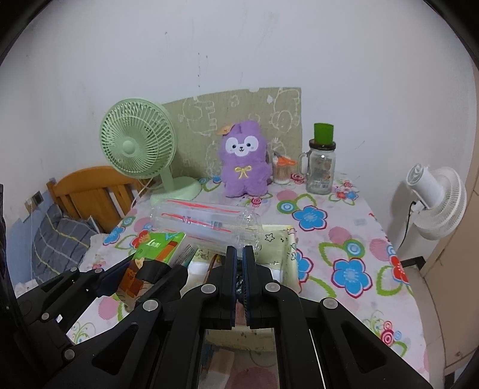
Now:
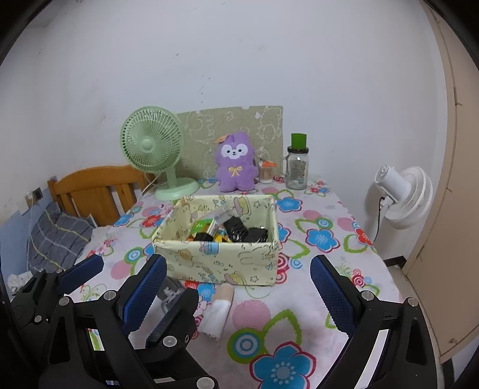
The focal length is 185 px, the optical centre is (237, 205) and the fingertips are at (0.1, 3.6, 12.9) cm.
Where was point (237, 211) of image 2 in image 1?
[245, 242]
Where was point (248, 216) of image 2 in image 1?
[257, 251]
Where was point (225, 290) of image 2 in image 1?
[224, 359]
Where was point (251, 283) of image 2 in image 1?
[257, 349]
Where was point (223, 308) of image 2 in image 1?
[220, 382]
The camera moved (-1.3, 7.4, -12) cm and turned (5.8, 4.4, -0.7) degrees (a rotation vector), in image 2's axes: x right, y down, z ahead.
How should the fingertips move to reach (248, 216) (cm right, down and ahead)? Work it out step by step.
Same point in image 1: (257, 251)
Lens distortion: small
Without the rotation = (257, 251) rotated by (-5.8, -4.4, 0.7) degrees = (242, 271)
Parallax in y = 271 - 216 = 55 px
Pixels from centre = 271 - 205 = 66 px
Depth = (focal length · move down - pixels from centre · move ahead) / parallax = (185 · 7.4 - 66 · (-12)) / 55 = (1369 - (-792)) / 55 = 2161 / 55 = 39.3 cm
Right of the camera ≈ 2.1 cm
Down from the camera ≈ 2.5 cm
From the fingertips = (right, down, depth) - fingertips = (2.1, 2.5, 39.3) - (0.1, 3.6, 12.9) = (2.0, -1.1, 26.4) cm
Between the fingers? no
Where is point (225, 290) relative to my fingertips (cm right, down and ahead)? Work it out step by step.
Same point in image 1: (224, 359)
Lens distortion: too large to triangulate
Depth by eye ≈ 26.6 cm
Right of the camera ≈ -1.9 cm
Down from the camera ≈ 13.4 cm
From the fingertips = (right, down, depth) - fingertips = (-1.9, 13.4, 26.6) - (0.1, 3.6, 12.9) = (-2.0, 9.8, 13.7) cm
Between the fingers? no
